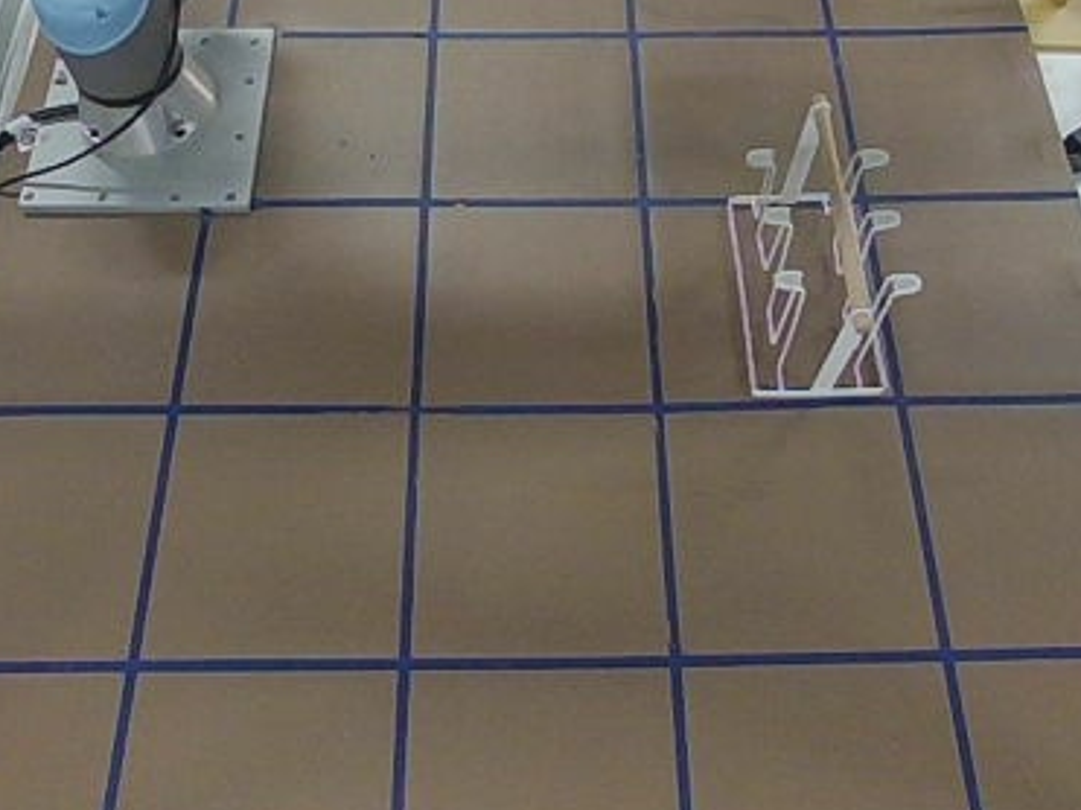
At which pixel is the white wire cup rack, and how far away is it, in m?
(814, 298), 1.107 m
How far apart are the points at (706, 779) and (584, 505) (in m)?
0.251
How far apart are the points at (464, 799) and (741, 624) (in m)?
0.279
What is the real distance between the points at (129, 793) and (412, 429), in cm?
38.6
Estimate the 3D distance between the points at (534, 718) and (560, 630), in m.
0.075
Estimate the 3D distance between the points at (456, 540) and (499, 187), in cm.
38.8
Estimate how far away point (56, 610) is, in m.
0.967
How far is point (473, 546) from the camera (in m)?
0.998
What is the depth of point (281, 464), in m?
1.035
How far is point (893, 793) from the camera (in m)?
0.889
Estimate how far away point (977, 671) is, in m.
0.936
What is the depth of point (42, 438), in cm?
105.1
